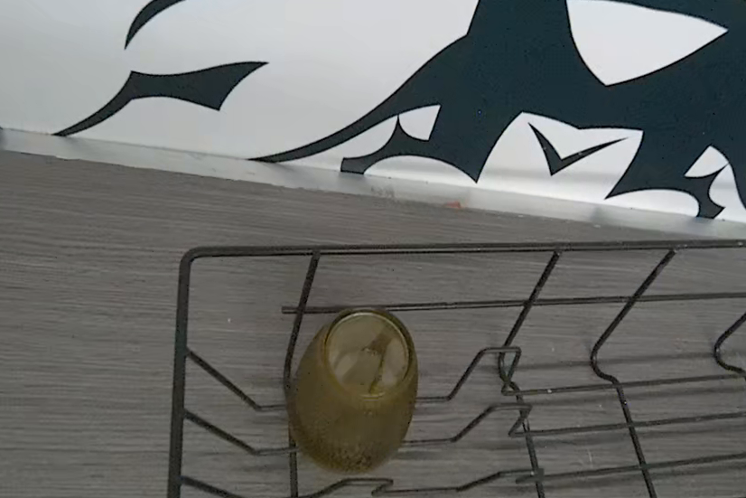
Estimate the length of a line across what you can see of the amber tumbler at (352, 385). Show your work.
Physical size ~ 9.0 cm
Edge pixels: (344, 472), (360, 309)
Apparent size = sqrt((360 - 344)**2 + (472 - 309)**2) = 164 px
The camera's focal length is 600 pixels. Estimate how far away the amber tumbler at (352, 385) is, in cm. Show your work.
Depth = focal length * physical size / apparent size = 600 * 9.0 / 164 = 32.9 cm
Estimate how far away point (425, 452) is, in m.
0.390
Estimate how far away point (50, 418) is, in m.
0.357
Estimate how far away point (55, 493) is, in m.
0.338
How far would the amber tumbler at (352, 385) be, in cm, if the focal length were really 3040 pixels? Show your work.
Depth = focal length * physical size / apparent size = 3040 * 9.0 / 164 = 166.8 cm
